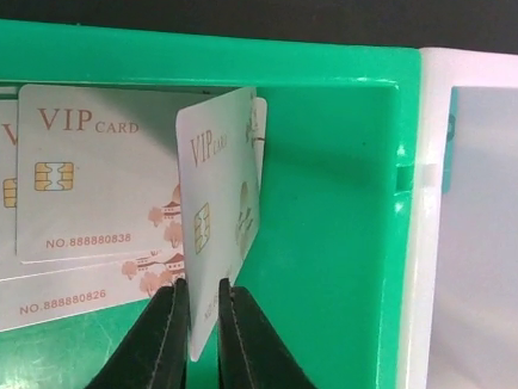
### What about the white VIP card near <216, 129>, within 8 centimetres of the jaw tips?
yes

